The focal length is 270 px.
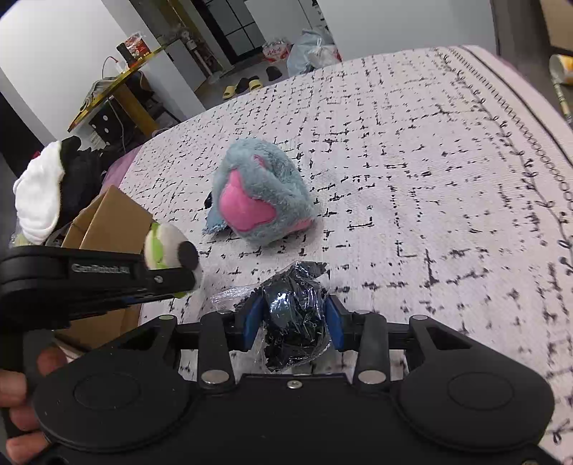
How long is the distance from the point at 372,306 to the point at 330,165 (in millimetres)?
168

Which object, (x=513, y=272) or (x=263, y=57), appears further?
(x=263, y=57)

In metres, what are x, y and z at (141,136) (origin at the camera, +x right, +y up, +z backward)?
(-0.905, 0.587, -1.315)

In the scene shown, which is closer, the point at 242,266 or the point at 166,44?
the point at 242,266

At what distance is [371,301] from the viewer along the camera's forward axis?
0.182 meters

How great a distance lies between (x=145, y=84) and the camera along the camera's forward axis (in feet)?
4.190

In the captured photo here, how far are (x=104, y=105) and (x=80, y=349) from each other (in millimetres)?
1531

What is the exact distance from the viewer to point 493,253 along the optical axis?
0.158 meters

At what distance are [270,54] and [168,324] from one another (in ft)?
8.740

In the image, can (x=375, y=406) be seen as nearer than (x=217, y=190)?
Yes

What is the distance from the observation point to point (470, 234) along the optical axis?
0.576 feet

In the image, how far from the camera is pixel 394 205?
22.2cm

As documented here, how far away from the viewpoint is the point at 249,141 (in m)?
0.217

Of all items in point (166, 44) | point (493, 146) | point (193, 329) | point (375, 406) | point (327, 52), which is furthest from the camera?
point (166, 44)

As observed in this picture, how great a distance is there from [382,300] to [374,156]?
16.3 cm

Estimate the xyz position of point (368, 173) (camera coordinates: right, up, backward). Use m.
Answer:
(0.075, 0.064, -0.259)

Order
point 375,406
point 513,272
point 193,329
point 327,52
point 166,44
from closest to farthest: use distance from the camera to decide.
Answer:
1. point 375,406
2. point 193,329
3. point 513,272
4. point 327,52
5. point 166,44

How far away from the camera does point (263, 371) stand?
16.4 centimetres

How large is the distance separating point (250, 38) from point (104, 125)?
2229 millimetres

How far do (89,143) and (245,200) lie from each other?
6.040ft

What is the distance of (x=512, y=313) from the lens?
0.127 meters

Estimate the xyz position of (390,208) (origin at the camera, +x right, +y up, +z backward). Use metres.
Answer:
(0.084, 0.024, -0.223)

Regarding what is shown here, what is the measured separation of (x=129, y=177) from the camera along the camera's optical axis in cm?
58.2
